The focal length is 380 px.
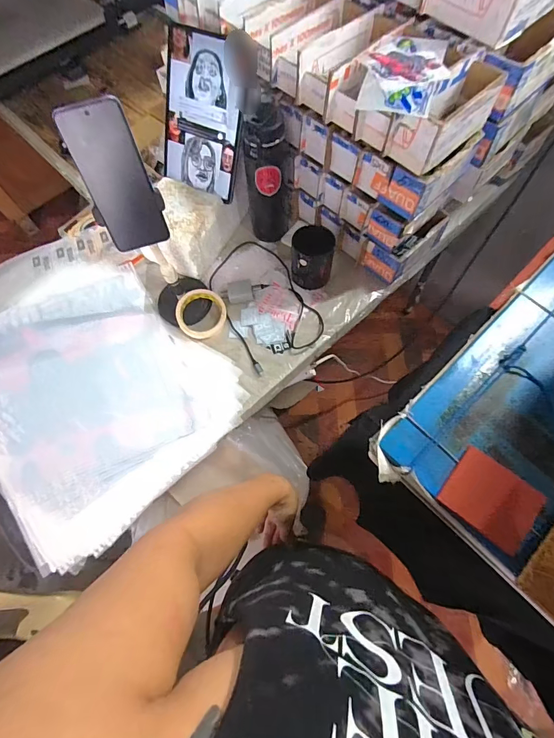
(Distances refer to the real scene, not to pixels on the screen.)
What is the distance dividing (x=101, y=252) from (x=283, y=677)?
871mm

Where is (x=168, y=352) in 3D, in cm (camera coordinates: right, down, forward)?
(-20.8, -3.1, 72.1)

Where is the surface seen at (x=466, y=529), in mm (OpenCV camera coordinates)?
(210, 178, 418)

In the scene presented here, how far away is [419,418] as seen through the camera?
465 mm

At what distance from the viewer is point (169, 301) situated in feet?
2.52

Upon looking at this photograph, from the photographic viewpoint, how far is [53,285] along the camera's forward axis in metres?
0.80

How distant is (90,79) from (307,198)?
0.91 meters

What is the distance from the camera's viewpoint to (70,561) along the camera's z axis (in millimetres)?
594

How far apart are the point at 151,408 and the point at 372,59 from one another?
633 millimetres

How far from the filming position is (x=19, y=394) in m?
0.69

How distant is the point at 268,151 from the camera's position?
0.65 metres

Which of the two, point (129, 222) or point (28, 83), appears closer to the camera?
point (129, 222)

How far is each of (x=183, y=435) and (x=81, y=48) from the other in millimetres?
1313

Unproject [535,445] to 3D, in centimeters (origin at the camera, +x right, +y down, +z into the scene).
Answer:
(30.9, 9.1, 44.9)

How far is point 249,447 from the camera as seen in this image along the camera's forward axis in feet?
3.07

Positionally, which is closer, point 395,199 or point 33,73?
point 395,199

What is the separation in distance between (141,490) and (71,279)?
48.5cm

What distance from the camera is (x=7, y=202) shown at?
182.9cm

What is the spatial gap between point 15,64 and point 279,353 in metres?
1.23

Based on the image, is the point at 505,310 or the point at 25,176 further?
the point at 25,176

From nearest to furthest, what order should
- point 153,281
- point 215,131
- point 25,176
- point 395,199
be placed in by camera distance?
point 395,199 → point 215,131 → point 153,281 → point 25,176

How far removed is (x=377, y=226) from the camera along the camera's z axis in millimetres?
671

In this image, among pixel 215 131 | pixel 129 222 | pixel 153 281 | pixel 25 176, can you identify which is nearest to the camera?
pixel 129 222
